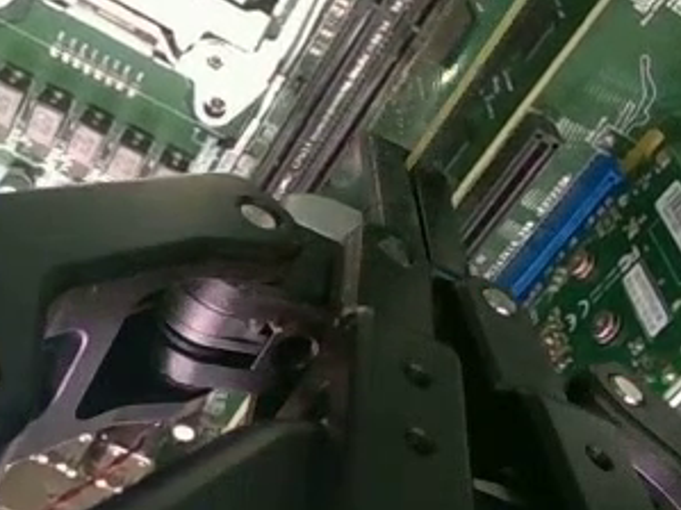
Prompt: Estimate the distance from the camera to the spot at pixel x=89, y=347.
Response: 10.1 centimetres

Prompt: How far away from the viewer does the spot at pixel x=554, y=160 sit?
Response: 21.5 centimetres

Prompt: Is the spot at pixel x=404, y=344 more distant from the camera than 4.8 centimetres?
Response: yes

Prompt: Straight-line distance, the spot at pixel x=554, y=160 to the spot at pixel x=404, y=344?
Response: 12.5 centimetres

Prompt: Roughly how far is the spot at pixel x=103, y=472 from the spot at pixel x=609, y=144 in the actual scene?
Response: 16.3 centimetres

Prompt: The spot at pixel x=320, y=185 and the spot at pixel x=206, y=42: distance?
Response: 4.4 centimetres

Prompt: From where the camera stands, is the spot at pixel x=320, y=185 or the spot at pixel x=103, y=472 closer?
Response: the spot at pixel x=320, y=185

